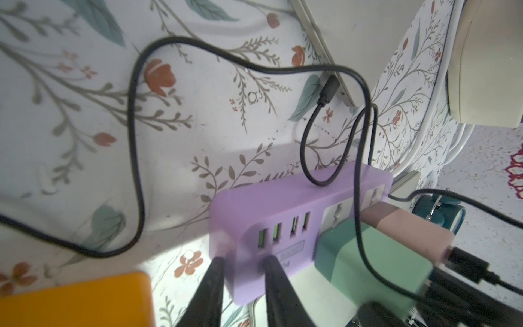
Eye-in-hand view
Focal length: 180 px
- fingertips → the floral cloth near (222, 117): 7 cm
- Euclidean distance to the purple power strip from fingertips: 3 cm
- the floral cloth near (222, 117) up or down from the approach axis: up
